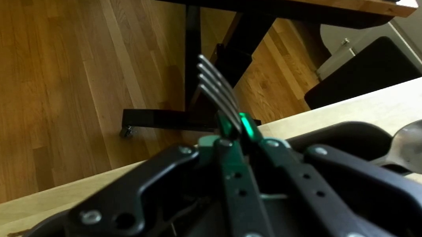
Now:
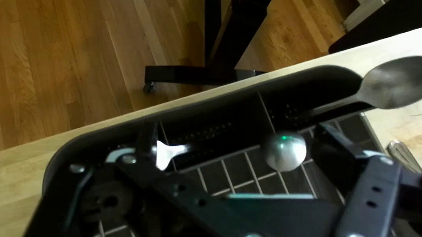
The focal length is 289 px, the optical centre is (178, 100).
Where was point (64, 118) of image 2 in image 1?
[30, 165]
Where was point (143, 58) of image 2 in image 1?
[121, 101]
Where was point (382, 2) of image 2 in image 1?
[352, 54]
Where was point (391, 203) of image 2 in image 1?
on the gripper
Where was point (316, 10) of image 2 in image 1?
[290, 59]
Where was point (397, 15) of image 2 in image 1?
[368, 66]
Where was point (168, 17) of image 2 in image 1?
[148, 60]
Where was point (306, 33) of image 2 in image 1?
[283, 80]
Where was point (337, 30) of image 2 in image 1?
[311, 78]
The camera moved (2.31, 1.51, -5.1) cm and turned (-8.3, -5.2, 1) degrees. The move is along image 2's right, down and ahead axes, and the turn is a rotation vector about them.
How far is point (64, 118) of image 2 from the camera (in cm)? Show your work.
In image 1: (30, 165)
Lens distortion: small
Without the rotation = (30, 165) rotated by (8.3, 5.2, -1) degrees = (65, 123)
Shift in y = 123 − 118 = 5 px, too small to triangulate
Estimated depth ≈ 130.6 cm
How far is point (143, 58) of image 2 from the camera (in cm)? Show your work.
In image 1: (121, 101)
Lens distortion: small
Without the rotation = (121, 101) rotated by (8.3, 5.2, -1) degrees = (147, 60)
Shift in x = 147 − 143 = 4 px, too small to triangulate
Estimated depth ≈ 142.0 cm
